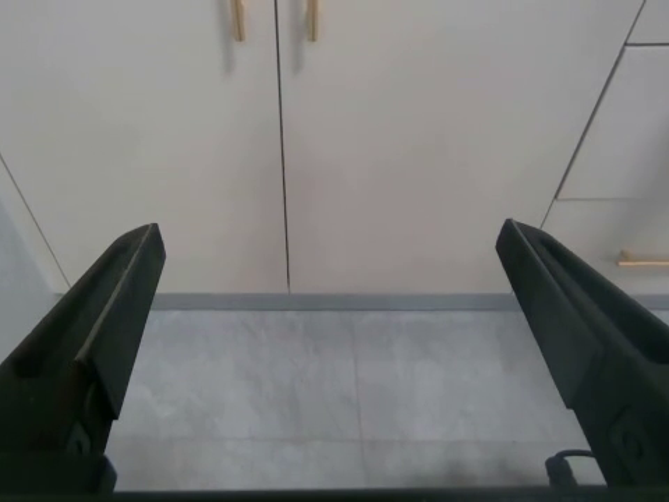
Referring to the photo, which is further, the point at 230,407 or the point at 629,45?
the point at 230,407

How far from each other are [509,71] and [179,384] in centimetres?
67.8

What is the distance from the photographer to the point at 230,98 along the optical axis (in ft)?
1.701

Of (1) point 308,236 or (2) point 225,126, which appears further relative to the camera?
(1) point 308,236

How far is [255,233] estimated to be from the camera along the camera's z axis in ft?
2.191

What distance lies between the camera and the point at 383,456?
70.0 cm

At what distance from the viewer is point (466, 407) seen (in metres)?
0.765

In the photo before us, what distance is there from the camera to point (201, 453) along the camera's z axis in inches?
26.84

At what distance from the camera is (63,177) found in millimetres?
573

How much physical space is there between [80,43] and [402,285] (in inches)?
22.28

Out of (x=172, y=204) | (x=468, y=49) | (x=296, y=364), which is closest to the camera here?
(x=468, y=49)

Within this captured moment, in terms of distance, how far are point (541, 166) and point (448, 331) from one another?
0.370m

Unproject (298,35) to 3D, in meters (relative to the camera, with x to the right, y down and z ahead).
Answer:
(-0.039, -0.227, 0.475)

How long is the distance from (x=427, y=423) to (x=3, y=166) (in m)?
0.724

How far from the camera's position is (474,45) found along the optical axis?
49.8 centimetres

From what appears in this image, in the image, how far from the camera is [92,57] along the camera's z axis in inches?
18.59

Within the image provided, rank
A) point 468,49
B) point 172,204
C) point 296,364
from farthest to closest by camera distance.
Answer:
1. point 296,364
2. point 172,204
3. point 468,49

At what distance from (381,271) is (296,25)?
400 millimetres

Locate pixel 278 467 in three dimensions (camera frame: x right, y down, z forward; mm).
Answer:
(-87, 329, 676)

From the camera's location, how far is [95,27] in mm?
451

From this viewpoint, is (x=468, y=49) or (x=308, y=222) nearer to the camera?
(x=468, y=49)

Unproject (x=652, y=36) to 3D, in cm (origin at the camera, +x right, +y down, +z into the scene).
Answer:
(33.8, -22.8, 50.8)

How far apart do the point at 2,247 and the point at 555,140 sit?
756mm
